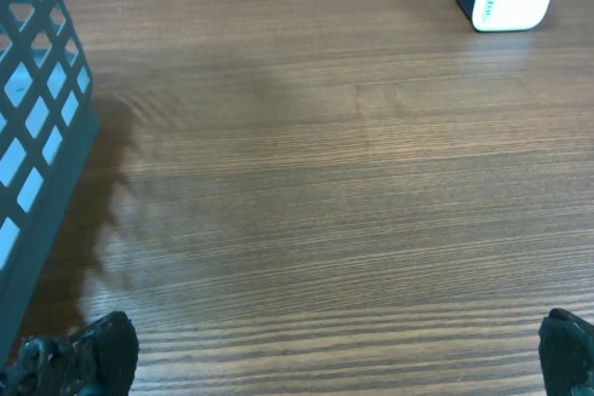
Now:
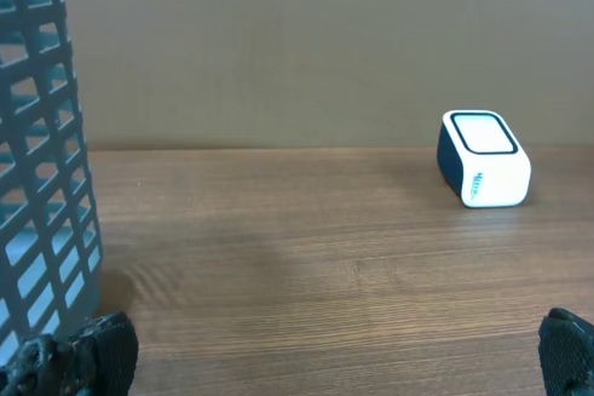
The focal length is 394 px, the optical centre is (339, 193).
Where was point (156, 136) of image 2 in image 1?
out of view
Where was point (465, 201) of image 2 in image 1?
[475, 25]
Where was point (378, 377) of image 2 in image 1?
[373, 188]
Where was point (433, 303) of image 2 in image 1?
[431, 125]
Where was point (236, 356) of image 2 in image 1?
[239, 172]
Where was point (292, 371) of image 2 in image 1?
[292, 184]
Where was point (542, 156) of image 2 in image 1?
out of view
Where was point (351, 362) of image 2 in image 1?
[348, 177]
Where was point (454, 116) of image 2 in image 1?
out of view
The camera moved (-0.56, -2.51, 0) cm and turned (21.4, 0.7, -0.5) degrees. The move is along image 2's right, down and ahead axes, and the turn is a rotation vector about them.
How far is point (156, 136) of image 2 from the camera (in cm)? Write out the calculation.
In image 1: out of view, so can't triangulate
Depth by eye ≈ 59.1 cm
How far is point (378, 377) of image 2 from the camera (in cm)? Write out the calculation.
In image 1: (373, 188)
Lens distortion: small
Corrected for the turn = (373, 188) rotated by (-21.4, -0.7, 0.5) degrees = (370, 342)
Disparity in y = 342 - 377 = -35 px
Pixels from centre = 342 - 193 = 149 px
Depth = (focal length · move down - pixels from centre · move ahead) / disparity = (394 · (-2.51) - 149 · 0) / (-35) = (-988.94 - 0) / (-35) = -988.94 / (-35) = 28.3 cm
